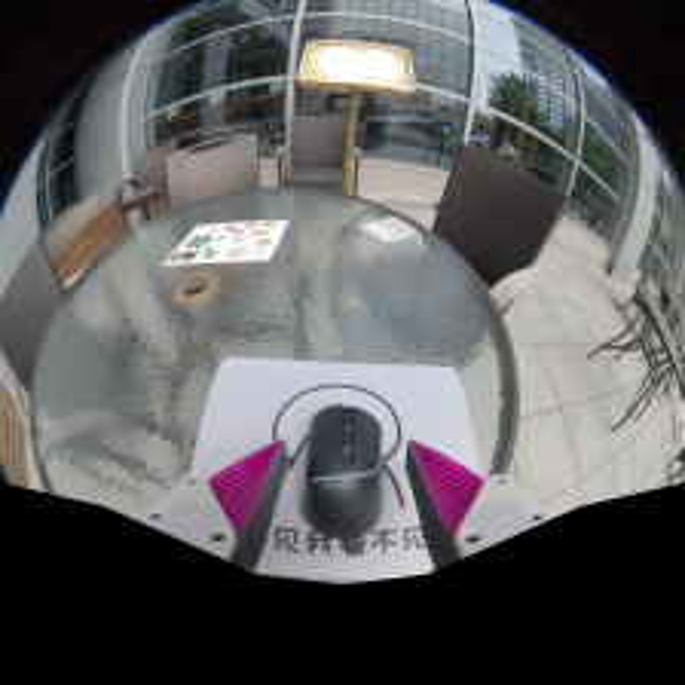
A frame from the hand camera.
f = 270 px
1. The spot at pixel (383, 279) or the spot at pixel (371, 215): which one is nearer the camera?
The spot at pixel (383, 279) is in front.
2. Pick the nearer of the spot at pixel (405, 362) and the spot at pixel (337, 518).
The spot at pixel (337, 518) is the nearer one.
3. Distance of the spot at pixel (359, 142) from the lens?
225.8 centimeters.
4. What's the z-distance of the spot at pixel (166, 267) from the camera?
Roughly 39.3 centimeters from the viewpoint.
5. What's the spatial distance between the spot at pixel (405, 362) and the spot at pixel (337, 518)?
Looks like 18.3 centimeters.
6. Report the depth value at the spot at pixel (316, 151).
Estimated at 192.9 centimeters.
7. Using depth, how far is the spot at pixel (371, 215) from the spot at pixel (166, 267)?
Looks like 43.1 centimeters.
8. How far is the spot at pixel (359, 142) located from the spot at pixel (383, 279)?
About 276.4 centimeters, straight-line.
